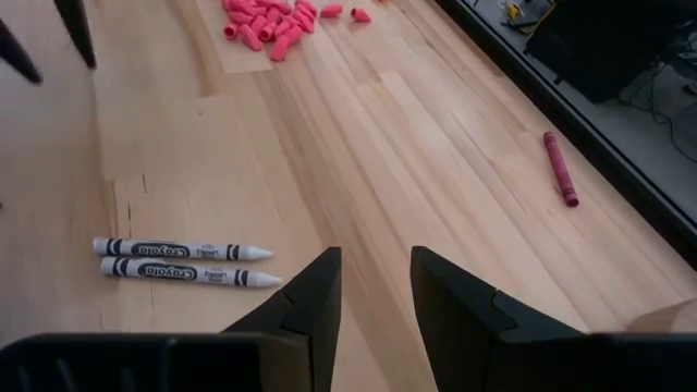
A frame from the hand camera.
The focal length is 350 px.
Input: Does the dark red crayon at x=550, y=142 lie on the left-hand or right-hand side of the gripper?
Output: The answer is right.
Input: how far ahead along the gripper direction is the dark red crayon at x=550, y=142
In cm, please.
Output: Approx. 22.8cm.
